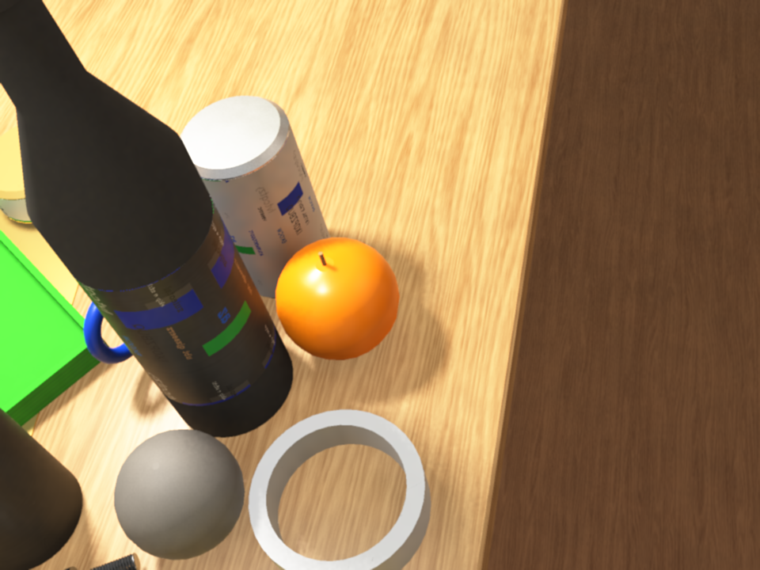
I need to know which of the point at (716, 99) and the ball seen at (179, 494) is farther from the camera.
The point at (716, 99).

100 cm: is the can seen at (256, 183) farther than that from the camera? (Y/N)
N.

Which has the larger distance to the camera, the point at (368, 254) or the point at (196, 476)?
The point at (368, 254).

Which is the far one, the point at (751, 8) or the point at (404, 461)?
The point at (751, 8).

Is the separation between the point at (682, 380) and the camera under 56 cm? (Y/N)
N.

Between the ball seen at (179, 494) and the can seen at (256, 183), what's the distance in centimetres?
17.2 cm.

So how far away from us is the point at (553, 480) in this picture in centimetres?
127.3 cm.

